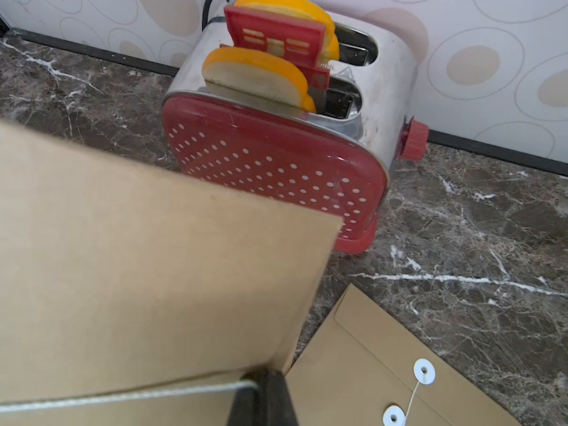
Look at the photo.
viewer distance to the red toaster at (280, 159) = 290 millimeters
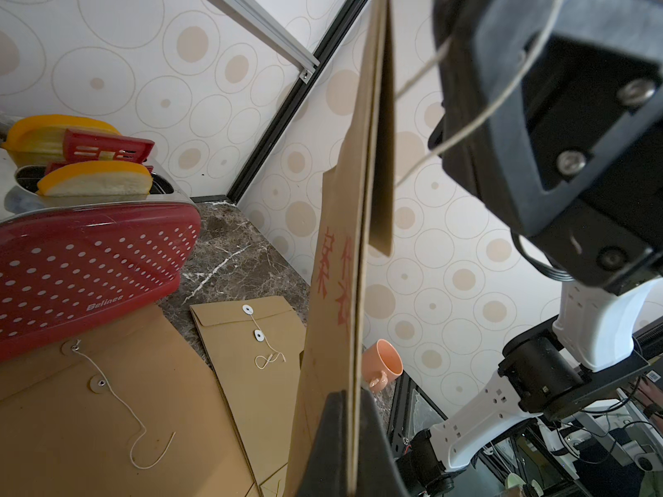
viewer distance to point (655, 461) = 627 millimeters
